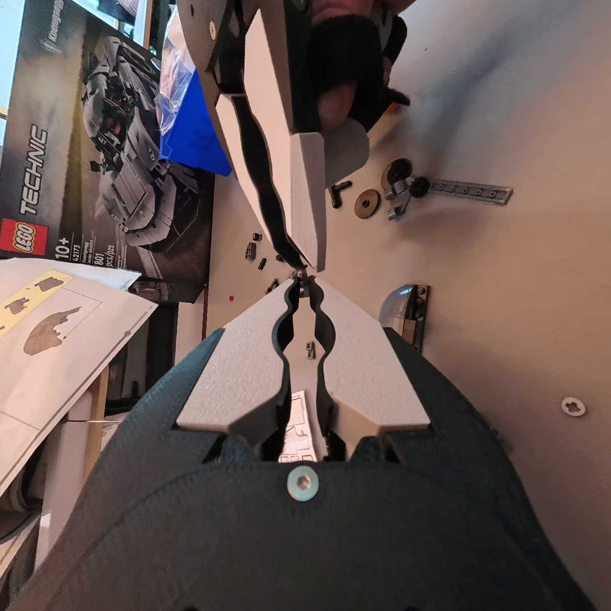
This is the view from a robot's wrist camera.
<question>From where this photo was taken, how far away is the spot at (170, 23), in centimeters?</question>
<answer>28.3</answer>
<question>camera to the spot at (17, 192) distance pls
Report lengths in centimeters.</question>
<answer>32.1</answer>
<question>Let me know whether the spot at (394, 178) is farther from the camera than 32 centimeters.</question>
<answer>no</answer>
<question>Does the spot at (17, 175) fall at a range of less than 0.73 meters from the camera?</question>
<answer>yes</answer>
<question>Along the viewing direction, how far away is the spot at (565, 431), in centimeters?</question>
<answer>12.0</answer>
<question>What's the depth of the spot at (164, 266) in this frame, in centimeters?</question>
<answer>42.9</answer>
